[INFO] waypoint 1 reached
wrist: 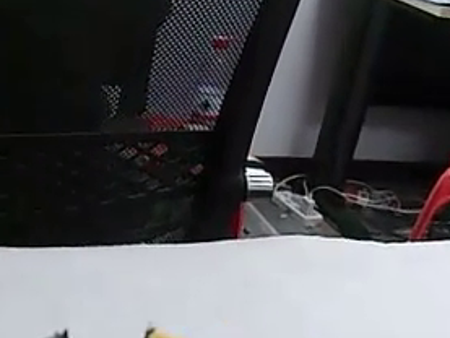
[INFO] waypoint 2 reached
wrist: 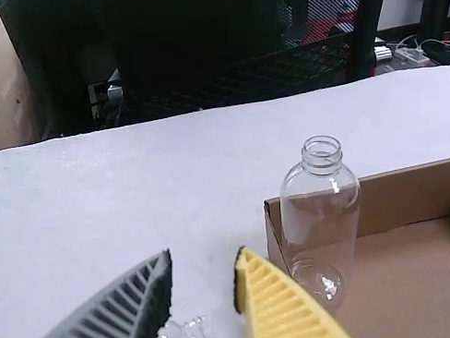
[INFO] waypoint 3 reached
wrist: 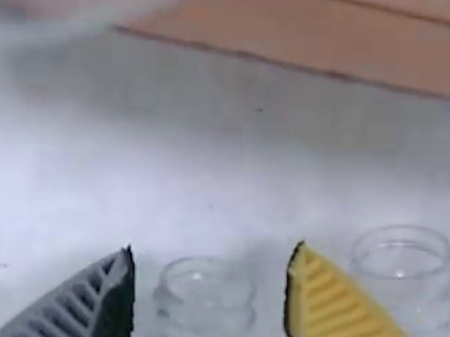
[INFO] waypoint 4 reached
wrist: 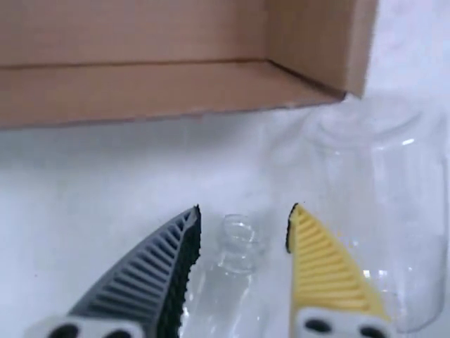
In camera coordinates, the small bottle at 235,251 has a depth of 14.6 centimetres.
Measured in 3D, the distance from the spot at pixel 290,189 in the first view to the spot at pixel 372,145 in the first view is 27.0 centimetres.
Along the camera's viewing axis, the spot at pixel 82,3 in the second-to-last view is 11.2 centimetres out.
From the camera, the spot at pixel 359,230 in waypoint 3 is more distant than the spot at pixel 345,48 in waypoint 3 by 2.1 centimetres.
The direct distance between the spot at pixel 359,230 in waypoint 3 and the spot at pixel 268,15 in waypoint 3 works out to 5.5 centimetres.
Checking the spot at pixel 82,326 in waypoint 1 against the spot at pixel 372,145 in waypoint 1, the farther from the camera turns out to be the spot at pixel 372,145 in waypoint 1.
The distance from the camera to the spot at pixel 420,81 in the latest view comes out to 12.4 centimetres.
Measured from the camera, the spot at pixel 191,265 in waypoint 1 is 37.3 centimetres away.
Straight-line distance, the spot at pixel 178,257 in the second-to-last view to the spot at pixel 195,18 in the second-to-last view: 5.5 centimetres.
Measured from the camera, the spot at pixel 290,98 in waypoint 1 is 202.0 centimetres away.
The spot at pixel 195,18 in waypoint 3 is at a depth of 11.5 centimetres.
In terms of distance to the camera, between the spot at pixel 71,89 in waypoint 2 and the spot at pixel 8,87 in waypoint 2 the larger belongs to the spot at pixel 71,89 in waypoint 2.
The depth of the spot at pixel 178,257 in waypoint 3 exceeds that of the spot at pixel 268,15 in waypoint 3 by 2.3 centimetres.
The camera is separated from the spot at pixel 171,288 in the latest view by 9.2 centimetres.
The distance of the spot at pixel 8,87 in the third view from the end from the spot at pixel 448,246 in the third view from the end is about 102.3 centimetres.
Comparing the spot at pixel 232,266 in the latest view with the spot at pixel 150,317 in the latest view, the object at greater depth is the spot at pixel 232,266 in the latest view.
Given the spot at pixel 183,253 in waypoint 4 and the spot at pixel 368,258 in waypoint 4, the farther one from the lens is the spot at pixel 368,258 in waypoint 4.
